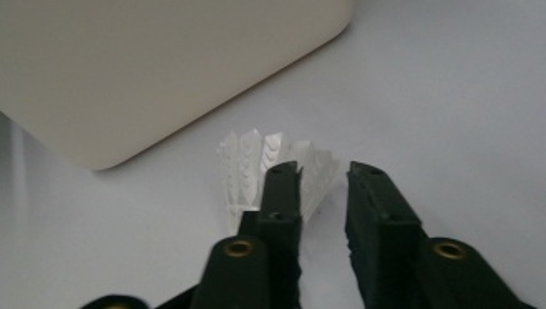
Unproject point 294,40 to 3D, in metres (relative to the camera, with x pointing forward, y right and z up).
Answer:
(0.257, 0.015, 0.080)

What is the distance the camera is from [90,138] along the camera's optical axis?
22.7 cm

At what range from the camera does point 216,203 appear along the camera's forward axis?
0.217 m

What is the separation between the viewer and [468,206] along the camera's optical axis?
17.3 cm

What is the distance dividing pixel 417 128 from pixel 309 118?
0.068m

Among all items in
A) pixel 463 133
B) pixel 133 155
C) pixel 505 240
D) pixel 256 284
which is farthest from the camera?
pixel 133 155

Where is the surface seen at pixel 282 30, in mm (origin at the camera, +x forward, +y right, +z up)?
(246, 7, 84)

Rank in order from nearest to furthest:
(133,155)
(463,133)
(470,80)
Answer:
(463,133)
(470,80)
(133,155)

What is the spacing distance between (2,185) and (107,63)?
160 millimetres

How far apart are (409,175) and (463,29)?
0.431 feet

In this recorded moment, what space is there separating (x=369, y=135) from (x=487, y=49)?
0.103 m

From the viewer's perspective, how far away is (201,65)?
230 mm

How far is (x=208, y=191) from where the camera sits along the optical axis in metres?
0.224

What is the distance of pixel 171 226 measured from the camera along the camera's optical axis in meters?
0.215

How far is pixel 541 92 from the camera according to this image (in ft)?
0.661

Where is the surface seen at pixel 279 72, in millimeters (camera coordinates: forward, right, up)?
(278, 5, 63)

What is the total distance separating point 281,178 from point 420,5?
0.247 meters

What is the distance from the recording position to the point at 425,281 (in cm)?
6.5

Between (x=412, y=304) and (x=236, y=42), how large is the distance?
197 mm

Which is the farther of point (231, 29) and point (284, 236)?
point (231, 29)

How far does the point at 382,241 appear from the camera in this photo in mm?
75

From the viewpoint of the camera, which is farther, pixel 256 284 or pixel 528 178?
pixel 528 178

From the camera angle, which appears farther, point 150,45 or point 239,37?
point 239,37
